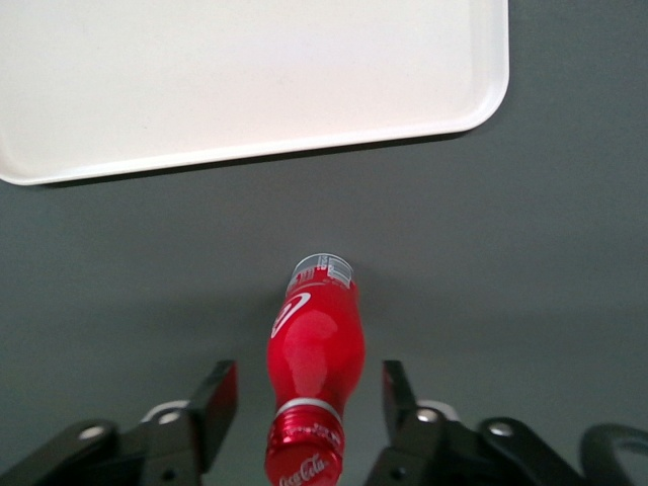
Question: Compare the surface at [154, 225] with the surface at [480, 470]: which one is closer to the camera?
Answer: It's the surface at [480, 470].

Question: The surface at [265, 37] and the surface at [352, 456]: which is further from the camera?
Answer: The surface at [352, 456] is further.

Question: How far is the surface at [265, 37] to the surface at [286, 120]? Round it.
Answer: Approximately 0.06 meters.

Question: Looking at this photo, is the surface at [500, 175] or the surface at [253, 471] farther from where the picture was taken?
Answer: The surface at [253, 471] is the more distant one.

Question: Camera-to-surface at [286, 120] range? Round it.
Answer: Approximately 0.28 meters.

Question: Work out how far the surface at [500, 175] is from the surface at [253, 471]. Round it.
Answer: I get 0.33 meters.

